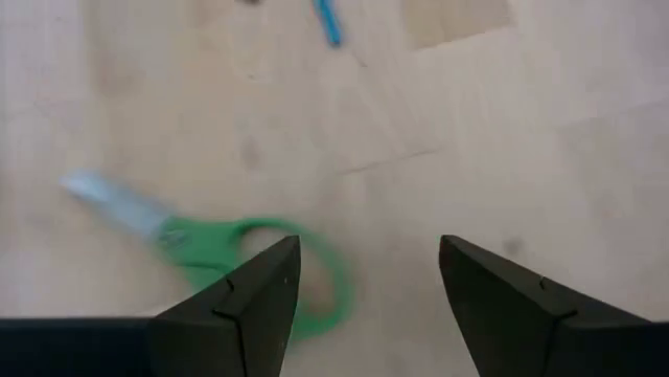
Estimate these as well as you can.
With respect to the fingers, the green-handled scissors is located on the left.
